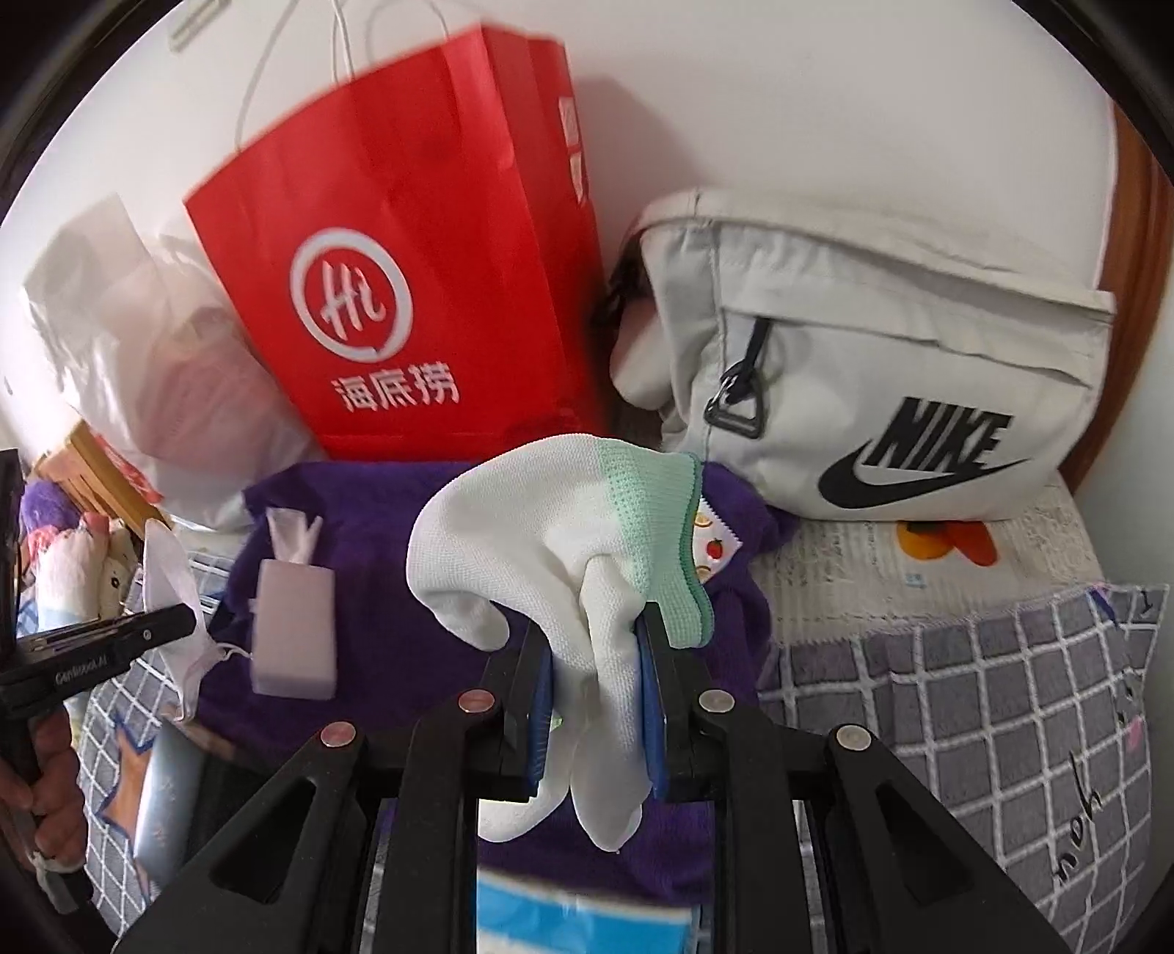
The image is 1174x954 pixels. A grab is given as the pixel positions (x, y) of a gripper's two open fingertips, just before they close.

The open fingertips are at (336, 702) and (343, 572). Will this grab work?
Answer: Yes

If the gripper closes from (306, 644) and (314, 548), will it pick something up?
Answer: No

